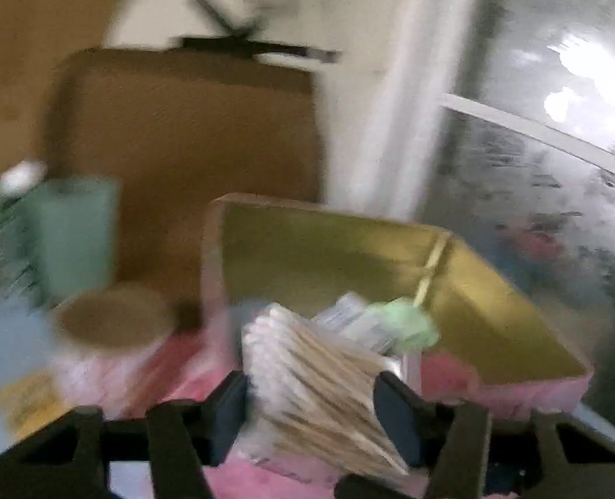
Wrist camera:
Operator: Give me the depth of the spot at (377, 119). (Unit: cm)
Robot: 64.2
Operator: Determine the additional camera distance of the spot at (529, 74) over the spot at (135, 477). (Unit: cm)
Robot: 28.9
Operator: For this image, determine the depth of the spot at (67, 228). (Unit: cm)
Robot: 34.5
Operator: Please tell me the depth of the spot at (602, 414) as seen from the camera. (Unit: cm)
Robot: 45.4
